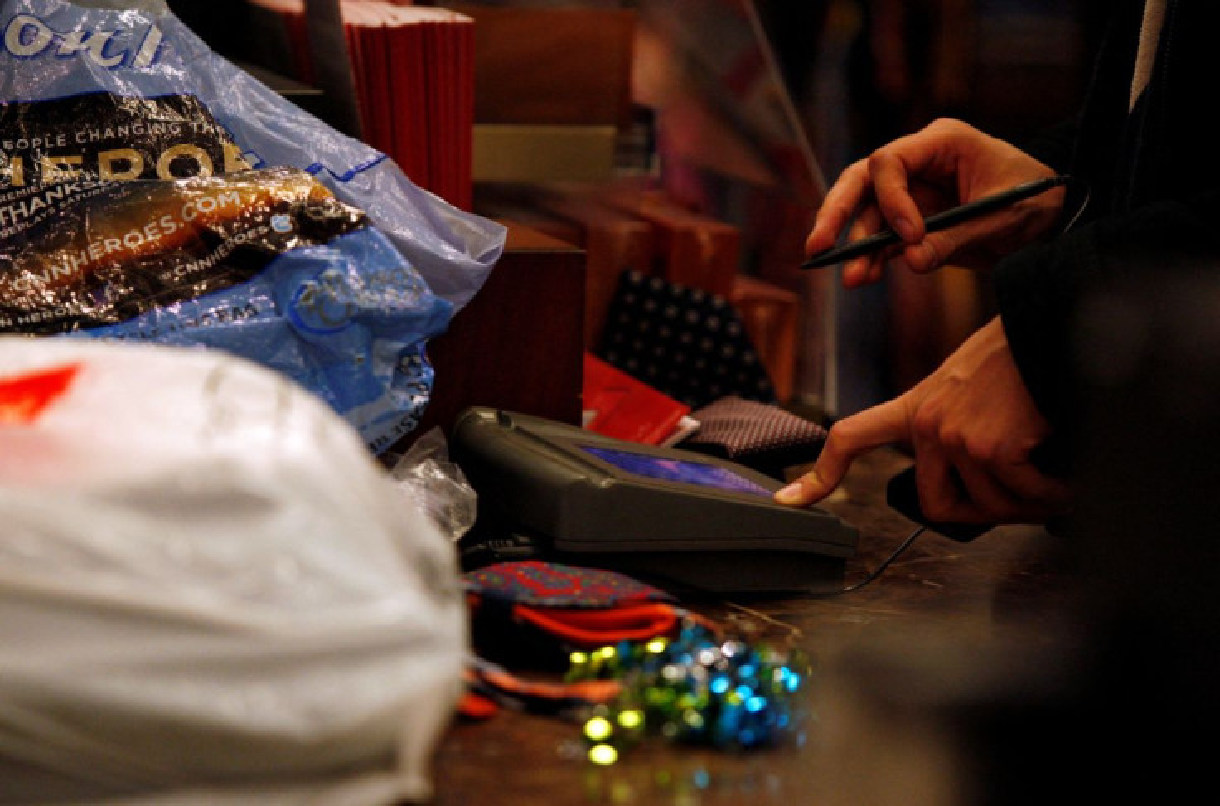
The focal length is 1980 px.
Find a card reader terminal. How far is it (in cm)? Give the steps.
Location: (639, 511)
Endpoints: (453, 458), (844, 561)
Span in the image = sqrt((844 - 453)**2 + (561 - 458)**2) = 404 px
Physical span ~ 17.7 cm
Distance = focal length * physical span / span in the image = 1980 * 17.7 / 404 = 86.7 cm
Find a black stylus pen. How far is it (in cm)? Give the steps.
Location: (937, 219)
Endpoints: (801, 266), (1069, 179)
Span in the image = sqrt((1069 - 801)**2 + (266 - 179)**2) = 282 px
Physical span ~ 13.4 cm
Distance = focal length * physical span / span in the image = 1980 * 13.4 / 282 = 94.1 cm
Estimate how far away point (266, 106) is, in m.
0.945
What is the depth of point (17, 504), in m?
0.623
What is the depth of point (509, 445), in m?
0.891
